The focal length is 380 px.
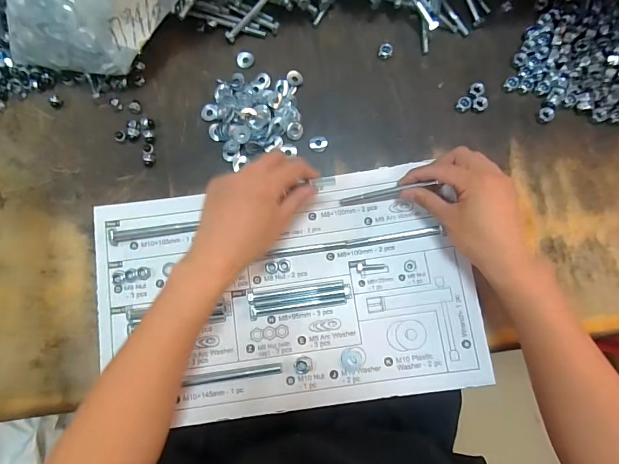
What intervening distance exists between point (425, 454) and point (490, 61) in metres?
0.43

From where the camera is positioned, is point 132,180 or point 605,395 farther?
point 132,180

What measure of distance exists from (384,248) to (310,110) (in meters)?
0.18

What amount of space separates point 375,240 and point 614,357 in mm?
978

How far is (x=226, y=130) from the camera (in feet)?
1.43

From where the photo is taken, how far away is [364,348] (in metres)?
0.40

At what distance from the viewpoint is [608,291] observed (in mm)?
416

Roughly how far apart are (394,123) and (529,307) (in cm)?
24.0

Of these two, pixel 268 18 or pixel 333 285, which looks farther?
pixel 268 18

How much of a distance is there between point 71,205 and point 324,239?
11.47 inches

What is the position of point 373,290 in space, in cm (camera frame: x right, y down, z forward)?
(6.8, 6.3, 41.1)

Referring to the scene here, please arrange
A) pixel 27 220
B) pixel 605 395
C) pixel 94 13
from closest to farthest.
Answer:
pixel 605 395, pixel 94 13, pixel 27 220

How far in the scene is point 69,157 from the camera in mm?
443

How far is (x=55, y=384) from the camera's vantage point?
0.40 metres

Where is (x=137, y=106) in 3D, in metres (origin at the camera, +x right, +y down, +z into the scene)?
(-0.203, -0.148, 0.448)

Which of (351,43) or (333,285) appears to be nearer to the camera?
(333,285)

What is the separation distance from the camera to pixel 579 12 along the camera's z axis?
1.502 ft

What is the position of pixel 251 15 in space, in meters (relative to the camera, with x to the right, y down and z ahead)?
(-0.069, -0.257, 0.455)

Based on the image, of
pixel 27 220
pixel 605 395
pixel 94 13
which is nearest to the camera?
pixel 605 395

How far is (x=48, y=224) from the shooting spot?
42.6 centimetres

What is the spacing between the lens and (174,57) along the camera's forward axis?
46.0cm

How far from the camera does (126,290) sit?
0.41 metres

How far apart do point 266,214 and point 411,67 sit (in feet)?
0.90
